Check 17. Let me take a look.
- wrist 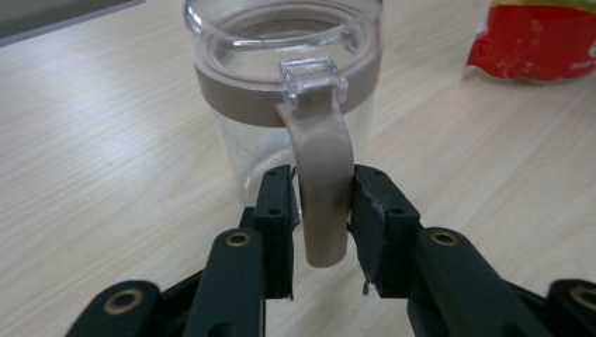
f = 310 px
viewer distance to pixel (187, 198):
19.6 centimetres.
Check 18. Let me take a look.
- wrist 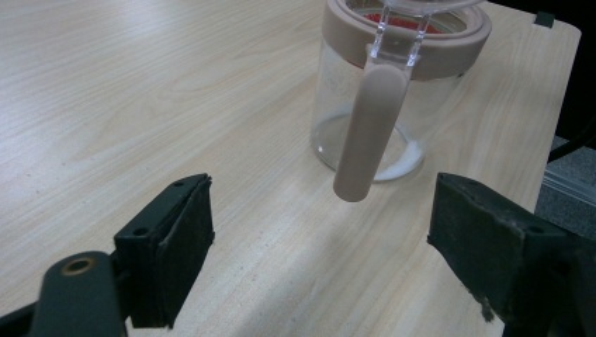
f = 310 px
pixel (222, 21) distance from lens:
33.3 centimetres.
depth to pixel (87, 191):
17.3 centimetres.
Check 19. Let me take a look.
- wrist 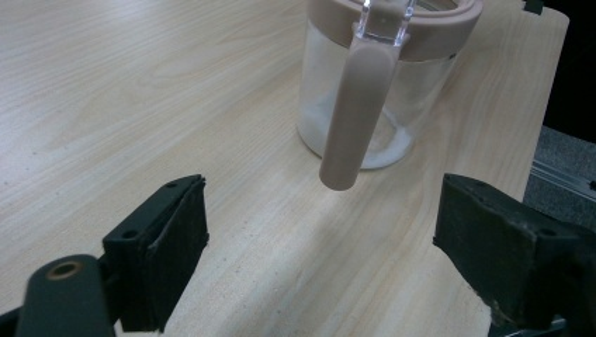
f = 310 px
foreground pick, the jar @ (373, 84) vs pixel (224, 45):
The jar @ (373, 84).
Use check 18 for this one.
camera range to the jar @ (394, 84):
11.4 centimetres.
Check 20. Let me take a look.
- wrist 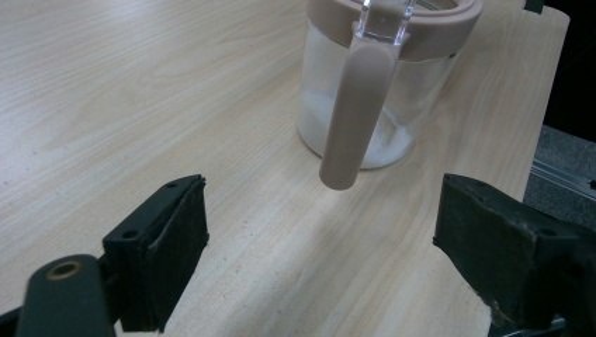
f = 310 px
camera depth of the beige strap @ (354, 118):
12.1 centimetres.
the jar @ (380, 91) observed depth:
11.2 centimetres.
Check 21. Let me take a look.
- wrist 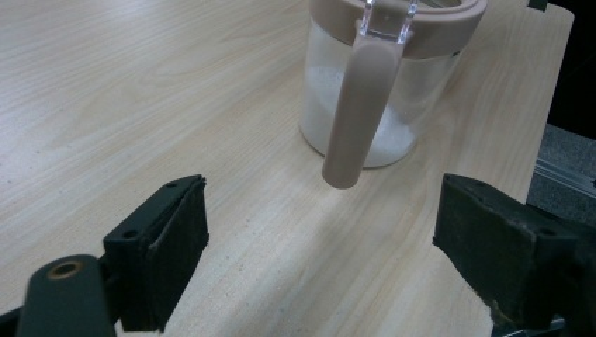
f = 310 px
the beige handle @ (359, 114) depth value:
11.9 centimetres.
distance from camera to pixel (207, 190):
17.0 centimetres.
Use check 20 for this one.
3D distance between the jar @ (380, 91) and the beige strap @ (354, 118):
1.4 centimetres.
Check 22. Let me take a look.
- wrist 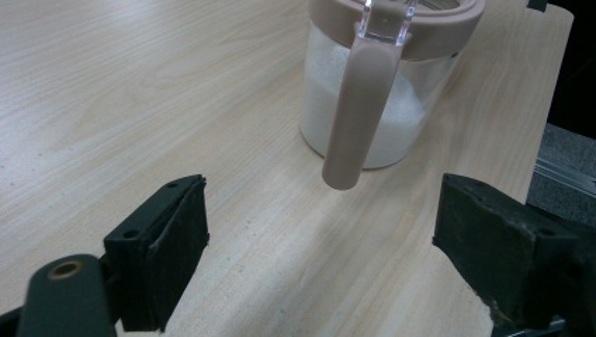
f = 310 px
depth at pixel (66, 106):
20.3 centimetres.
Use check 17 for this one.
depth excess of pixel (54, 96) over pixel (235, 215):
10.4 centimetres.
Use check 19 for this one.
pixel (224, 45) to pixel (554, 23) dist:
40.0 centimetres.
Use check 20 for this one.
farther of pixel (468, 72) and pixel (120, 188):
Pixel (468, 72).
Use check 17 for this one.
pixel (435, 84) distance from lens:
26.1 centimetres.
